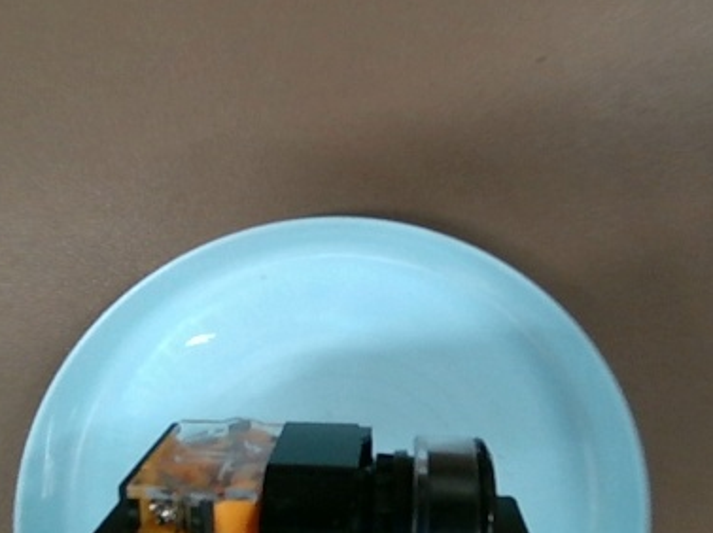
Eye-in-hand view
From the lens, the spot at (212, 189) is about 8.8 inches away.
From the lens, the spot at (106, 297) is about 8.8 inches away.
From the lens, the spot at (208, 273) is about 8.3 inches away.
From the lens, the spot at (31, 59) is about 8.6 inches away.
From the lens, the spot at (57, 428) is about 8.3 inches away.
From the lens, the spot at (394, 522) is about 5.2 inches away.
